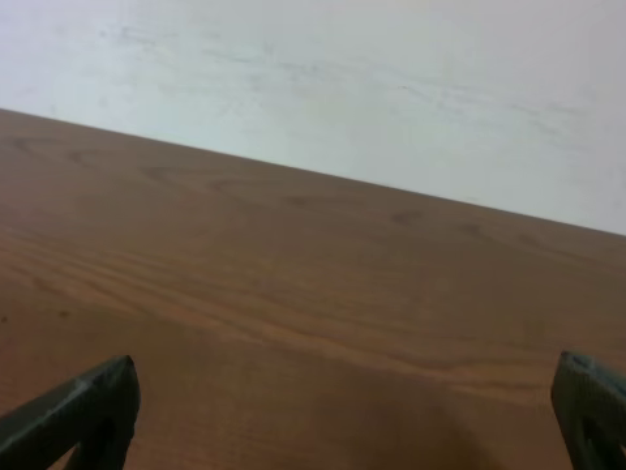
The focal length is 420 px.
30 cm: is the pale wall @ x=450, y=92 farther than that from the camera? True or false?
true
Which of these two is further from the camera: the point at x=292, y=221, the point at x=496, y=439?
point at x=292, y=221
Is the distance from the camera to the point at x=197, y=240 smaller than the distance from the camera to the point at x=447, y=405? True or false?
false
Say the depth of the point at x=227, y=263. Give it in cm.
41.4
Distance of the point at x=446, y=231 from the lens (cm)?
51.8
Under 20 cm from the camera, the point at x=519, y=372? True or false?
false
